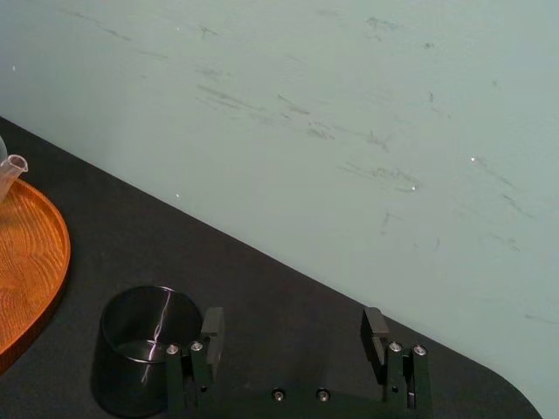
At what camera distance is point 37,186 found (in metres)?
0.402

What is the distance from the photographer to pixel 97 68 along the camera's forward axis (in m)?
0.445

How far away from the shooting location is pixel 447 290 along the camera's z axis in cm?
40.9

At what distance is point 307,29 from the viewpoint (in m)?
0.359

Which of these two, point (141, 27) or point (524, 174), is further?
point (141, 27)

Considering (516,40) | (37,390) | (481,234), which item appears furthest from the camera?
(481,234)

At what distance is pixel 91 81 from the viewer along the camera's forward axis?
1.488 feet

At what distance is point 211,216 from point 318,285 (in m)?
0.169

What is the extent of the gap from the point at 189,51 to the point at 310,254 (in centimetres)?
28.7

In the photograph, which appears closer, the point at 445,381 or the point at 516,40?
the point at 516,40

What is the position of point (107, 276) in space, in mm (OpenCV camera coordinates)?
(-163, 58, 321)

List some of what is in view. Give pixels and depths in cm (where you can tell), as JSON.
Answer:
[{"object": "matte table", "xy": [263, 292], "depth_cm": 38.2}, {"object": "dark cylindrical glass", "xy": [141, 350]}]

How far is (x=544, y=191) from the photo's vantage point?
0.346 metres

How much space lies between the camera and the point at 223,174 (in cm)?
44.2

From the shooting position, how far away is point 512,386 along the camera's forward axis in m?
0.400

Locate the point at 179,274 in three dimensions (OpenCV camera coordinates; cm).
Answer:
(-10.6, 6.2, 35.8)

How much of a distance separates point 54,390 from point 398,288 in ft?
1.174

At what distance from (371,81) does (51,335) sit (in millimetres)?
366
